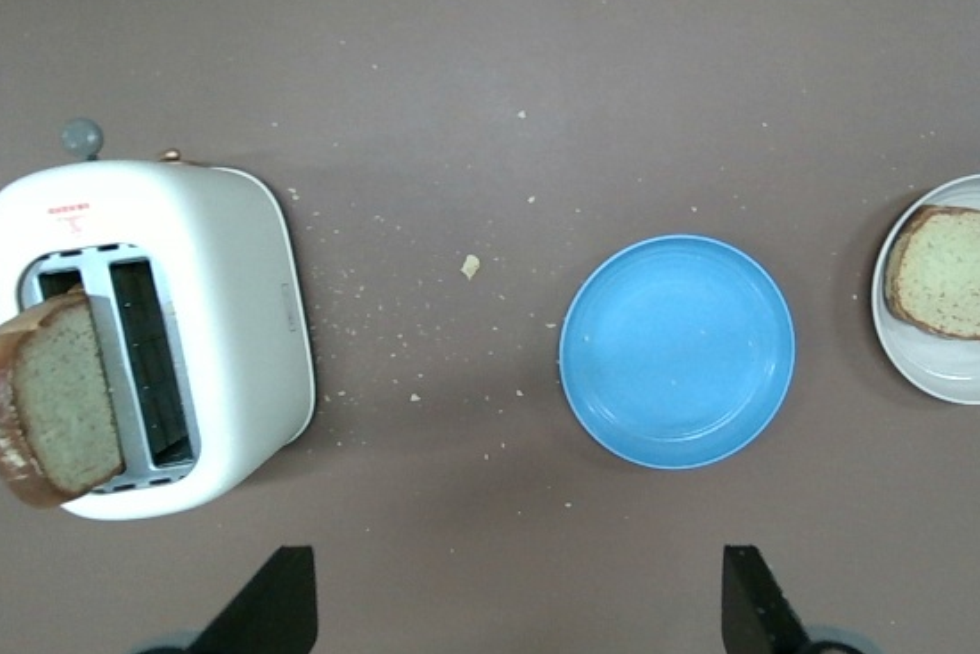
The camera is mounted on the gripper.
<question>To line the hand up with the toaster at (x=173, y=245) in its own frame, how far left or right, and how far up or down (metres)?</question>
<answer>It's 0.225 m left and 0.072 m up.</answer>
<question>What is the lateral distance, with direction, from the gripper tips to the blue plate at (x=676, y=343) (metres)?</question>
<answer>0.105 m right.</answer>
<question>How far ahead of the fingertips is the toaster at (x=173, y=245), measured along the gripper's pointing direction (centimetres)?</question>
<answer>Something like 25.5 cm.</answer>
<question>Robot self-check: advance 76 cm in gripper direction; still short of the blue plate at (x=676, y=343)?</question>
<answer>Nope.</answer>
